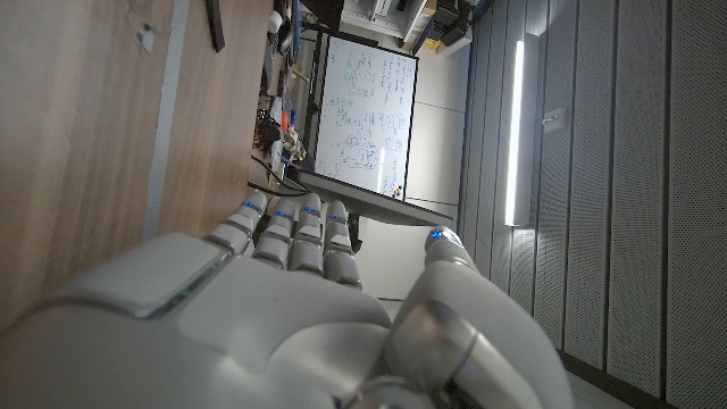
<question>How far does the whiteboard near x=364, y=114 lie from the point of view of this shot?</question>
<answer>2.05 m</answer>
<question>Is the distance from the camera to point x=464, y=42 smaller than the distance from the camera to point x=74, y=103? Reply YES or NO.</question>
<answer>NO</answer>
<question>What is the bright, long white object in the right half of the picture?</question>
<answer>It is a lit ceiling light.</answer>
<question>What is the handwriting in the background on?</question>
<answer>The handwriting is on a whiteboard.</answer>
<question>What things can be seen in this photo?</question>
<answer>A robotic hand, a wooden surface, a board with writing, a long light, ceiling panels and some clutter are in view.</answer>
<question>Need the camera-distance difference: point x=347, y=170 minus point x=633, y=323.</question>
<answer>0.91 m</answer>
